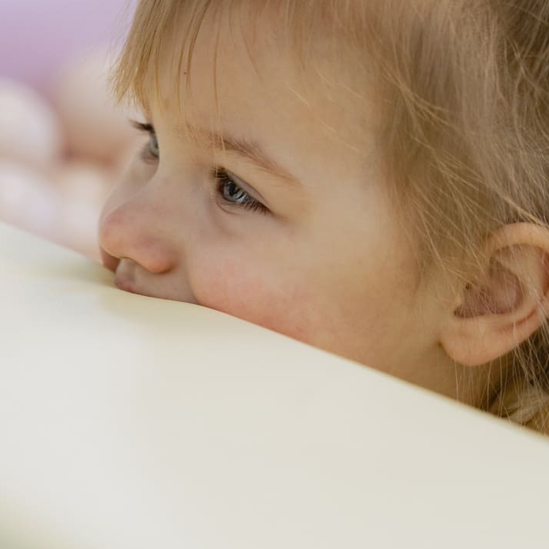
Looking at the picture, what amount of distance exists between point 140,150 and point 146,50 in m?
0.05

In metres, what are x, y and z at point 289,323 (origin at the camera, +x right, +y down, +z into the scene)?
(0.01, 0.02, 0.54)

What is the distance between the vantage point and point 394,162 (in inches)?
21.0

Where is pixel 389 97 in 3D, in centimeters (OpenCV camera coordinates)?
(4, -6, 53)

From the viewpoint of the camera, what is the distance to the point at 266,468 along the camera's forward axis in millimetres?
302

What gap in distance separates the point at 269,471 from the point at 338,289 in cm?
25

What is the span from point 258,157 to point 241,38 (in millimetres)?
44

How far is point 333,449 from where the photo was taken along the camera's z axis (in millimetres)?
310

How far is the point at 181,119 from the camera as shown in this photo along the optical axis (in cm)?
55

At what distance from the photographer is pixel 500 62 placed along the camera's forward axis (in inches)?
21.0

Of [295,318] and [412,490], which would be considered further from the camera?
[295,318]

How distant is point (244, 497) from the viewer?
29cm

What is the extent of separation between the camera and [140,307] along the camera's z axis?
0.41 m

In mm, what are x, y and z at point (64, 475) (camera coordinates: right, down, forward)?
(-42, 41, 298)

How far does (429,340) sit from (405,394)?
24 cm

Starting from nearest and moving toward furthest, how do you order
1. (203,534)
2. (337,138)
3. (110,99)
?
(203,534)
(337,138)
(110,99)

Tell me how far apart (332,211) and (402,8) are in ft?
0.25

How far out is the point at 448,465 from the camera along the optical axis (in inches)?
11.9

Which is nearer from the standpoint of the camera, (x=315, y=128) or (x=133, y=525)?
(x=133, y=525)

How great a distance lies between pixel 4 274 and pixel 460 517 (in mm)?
183

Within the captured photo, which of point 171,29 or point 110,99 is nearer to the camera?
point 171,29

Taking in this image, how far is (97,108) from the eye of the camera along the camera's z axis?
1.30m

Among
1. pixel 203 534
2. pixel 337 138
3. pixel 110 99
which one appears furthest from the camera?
pixel 110 99
